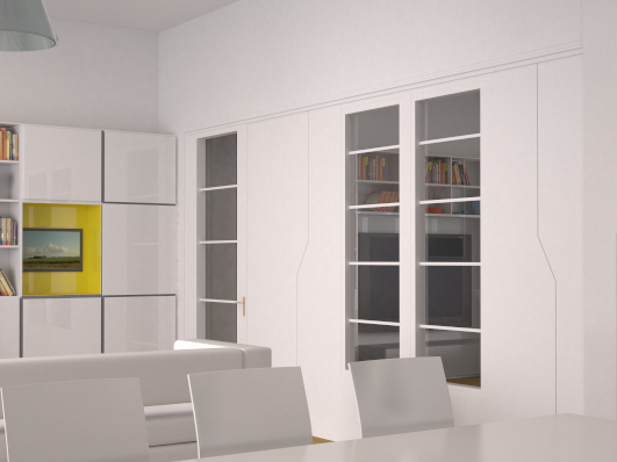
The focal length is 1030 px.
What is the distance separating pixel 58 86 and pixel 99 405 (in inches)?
252

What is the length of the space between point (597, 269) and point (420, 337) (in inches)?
66.7

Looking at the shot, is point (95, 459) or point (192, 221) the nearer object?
point (95, 459)

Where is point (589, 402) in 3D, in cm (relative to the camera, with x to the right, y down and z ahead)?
(147, 90, 541)

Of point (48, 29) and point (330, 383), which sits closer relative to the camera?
point (48, 29)

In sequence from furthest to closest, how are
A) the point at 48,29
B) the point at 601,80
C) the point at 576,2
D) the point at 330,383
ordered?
the point at 330,383, the point at 576,2, the point at 601,80, the point at 48,29

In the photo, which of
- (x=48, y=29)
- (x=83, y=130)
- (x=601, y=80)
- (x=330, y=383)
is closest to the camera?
(x=48, y=29)

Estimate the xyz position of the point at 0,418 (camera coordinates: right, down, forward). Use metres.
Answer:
(-1.41, 0.86, 4.68)

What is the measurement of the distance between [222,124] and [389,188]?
7.37 feet

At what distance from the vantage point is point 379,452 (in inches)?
127

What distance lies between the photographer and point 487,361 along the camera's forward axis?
6.25 m

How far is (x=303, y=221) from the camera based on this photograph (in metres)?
7.85

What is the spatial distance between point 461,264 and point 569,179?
1012 millimetres

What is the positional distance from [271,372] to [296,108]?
4364mm

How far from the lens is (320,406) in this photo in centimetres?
764

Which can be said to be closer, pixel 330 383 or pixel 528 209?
pixel 528 209

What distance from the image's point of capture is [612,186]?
5.32m

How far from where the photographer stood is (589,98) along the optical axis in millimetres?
5450

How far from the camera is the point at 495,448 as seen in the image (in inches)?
129

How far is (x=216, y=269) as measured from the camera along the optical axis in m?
9.56

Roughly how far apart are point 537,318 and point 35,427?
3.48 m

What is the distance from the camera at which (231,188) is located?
9.68 m

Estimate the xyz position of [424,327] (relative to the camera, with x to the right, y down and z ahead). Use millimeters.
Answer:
(761, 637, 6772)
